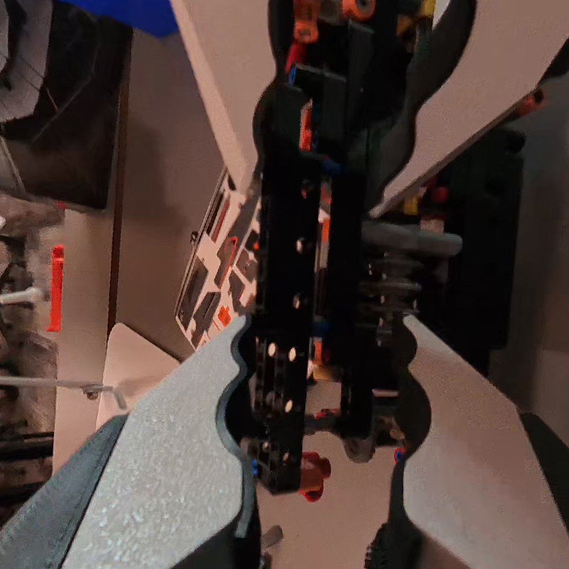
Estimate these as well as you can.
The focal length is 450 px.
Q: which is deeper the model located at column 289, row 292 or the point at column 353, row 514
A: The farther one is the point at column 353, row 514.
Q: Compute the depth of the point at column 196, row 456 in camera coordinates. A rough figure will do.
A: Depth: 80 millimetres.
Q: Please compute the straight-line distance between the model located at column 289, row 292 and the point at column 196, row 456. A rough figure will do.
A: Roughly 65 millimetres.
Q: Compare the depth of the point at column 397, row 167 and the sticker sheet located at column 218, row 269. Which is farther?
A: The sticker sheet located at column 218, row 269 lies farther out.
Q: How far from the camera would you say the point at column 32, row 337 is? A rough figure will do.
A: Its depth is about 3529 millimetres.
